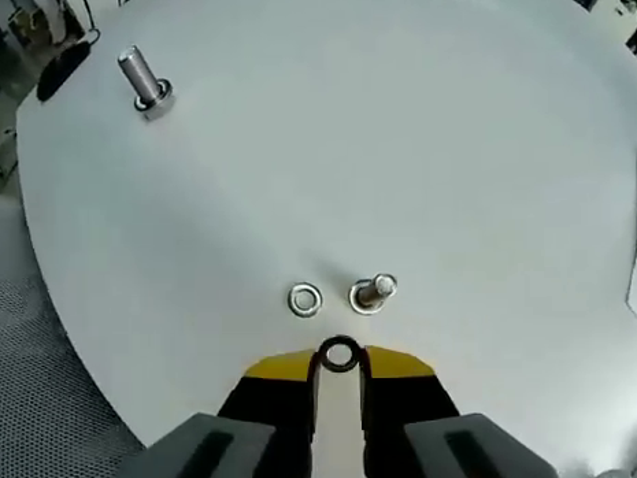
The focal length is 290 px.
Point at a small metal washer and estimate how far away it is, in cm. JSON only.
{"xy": [299, 289], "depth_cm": 16.2}
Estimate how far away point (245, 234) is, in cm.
17.4
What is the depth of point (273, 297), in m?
0.161
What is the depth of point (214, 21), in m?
0.257
